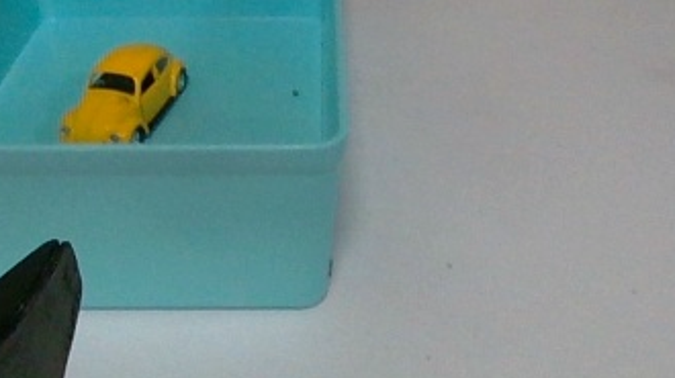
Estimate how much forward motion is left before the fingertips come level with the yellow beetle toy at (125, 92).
13.7 inches

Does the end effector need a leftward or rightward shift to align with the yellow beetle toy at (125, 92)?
Left

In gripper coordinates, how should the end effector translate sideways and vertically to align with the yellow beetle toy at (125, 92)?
Left by 5.0 inches, down by 7.4 inches

